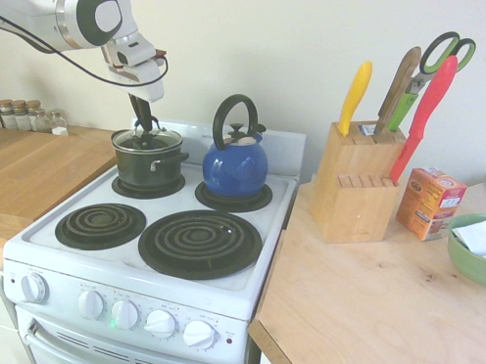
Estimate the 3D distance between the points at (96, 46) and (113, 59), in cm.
8.3
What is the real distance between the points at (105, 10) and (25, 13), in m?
0.141
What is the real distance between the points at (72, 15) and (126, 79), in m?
0.194
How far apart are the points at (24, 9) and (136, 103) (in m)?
0.277
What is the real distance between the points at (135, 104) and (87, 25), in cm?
23.7
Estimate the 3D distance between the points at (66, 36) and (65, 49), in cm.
4.4
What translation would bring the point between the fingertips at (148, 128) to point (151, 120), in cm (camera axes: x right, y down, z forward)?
0.9, -1.3, -1.9
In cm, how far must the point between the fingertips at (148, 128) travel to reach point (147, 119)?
3.0
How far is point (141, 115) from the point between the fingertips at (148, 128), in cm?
4.2
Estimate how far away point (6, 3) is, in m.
0.631
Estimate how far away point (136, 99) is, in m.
0.859
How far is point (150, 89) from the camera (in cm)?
77.2
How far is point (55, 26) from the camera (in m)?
0.670
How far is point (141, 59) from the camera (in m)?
0.744
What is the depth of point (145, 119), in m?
0.893
